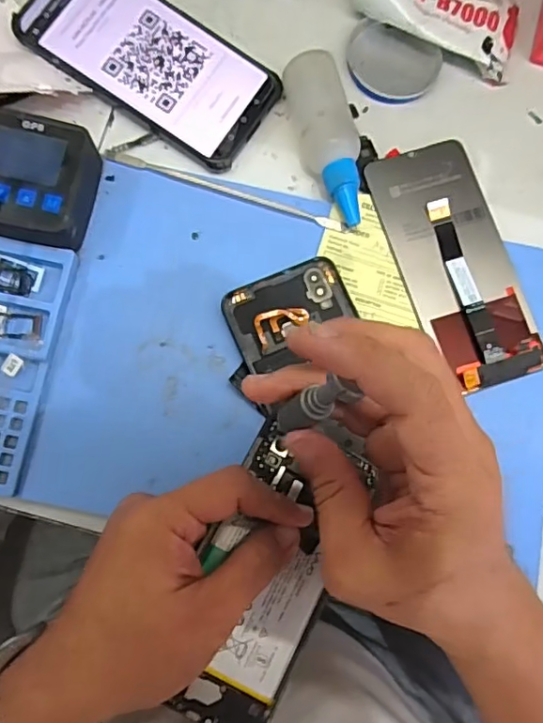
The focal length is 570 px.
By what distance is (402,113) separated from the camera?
1.307ft

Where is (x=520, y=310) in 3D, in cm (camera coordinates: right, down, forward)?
(15.8, -3.2, 36.4)

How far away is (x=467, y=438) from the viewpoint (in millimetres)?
213

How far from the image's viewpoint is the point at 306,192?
386 millimetres

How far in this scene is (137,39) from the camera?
38.5cm

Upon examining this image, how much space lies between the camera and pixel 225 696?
0.883 ft

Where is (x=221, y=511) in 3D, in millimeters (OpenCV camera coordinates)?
(-24, 71, 265)

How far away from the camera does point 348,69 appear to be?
401 mm

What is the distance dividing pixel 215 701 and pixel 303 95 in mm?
350

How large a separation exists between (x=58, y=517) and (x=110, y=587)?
4.41 inches

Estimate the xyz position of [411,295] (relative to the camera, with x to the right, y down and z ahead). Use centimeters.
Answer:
(8.9, -4.1, 36.4)

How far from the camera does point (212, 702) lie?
26.7cm

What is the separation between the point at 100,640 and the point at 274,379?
5.24 inches

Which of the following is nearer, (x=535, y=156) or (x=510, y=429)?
(x=510, y=429)

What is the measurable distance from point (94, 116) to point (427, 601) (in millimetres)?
356

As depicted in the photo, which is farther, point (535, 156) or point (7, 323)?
point (535, 156)

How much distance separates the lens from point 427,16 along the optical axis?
0.393 meters

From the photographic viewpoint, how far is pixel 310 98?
1.198 ft

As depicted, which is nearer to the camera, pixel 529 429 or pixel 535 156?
pixel 529 429

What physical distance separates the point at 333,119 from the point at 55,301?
20.2 cm

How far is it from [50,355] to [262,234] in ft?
0.492
